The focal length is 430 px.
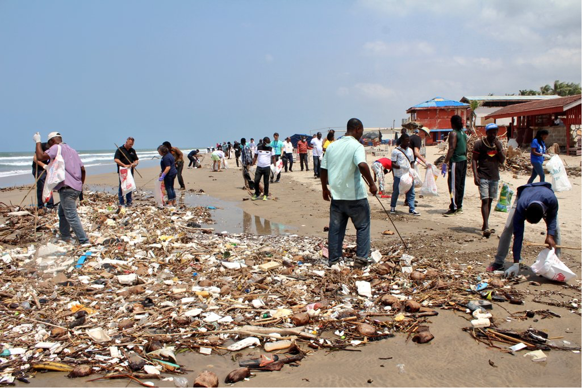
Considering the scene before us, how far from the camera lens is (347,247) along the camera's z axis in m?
5.98

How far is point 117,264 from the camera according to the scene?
547 cm

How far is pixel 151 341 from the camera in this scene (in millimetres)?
3449

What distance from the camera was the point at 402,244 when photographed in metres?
6.38

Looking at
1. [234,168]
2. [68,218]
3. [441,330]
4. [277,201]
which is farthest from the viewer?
[234,168]

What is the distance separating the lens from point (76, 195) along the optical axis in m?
6.36

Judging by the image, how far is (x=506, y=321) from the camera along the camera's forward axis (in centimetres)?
373

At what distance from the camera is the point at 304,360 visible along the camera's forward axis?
10.6 ft

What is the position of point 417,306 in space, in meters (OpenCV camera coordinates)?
(1.18, 1.05, 3.96)

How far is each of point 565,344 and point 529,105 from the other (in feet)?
83.1

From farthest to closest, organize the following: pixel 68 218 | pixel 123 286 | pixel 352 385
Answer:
pixel 68 218
pixel 123 286
pixel 352 385

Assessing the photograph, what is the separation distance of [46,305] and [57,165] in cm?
249

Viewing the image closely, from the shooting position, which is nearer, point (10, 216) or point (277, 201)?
point (10, 216)

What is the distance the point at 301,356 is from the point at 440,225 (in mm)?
5339

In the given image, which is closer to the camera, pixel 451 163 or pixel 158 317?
pixel 158 317

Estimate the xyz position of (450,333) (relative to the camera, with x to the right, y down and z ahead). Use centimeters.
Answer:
(134, 118, 357)

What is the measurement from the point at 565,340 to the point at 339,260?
250 cm

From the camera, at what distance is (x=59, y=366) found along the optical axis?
3164mm

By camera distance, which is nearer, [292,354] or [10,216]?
[292,354]

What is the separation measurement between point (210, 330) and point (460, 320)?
2.25 m

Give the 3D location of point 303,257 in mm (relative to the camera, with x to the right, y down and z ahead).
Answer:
(164, 864, 5746)

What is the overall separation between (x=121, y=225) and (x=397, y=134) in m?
38.4

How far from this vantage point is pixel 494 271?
4.88 m
